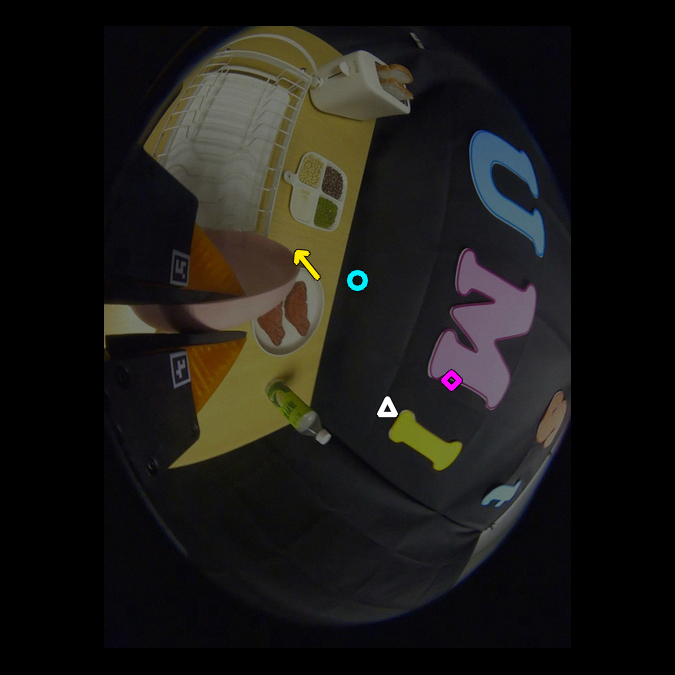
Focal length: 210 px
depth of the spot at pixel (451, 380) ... 18.9 inches
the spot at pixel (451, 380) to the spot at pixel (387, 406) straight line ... 10.2 inches
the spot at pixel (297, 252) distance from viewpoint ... 16.3 inches
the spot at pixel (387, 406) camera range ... 25.5 inches
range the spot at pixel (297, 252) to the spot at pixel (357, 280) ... 10.0 inches
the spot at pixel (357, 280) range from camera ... 23.9 inches
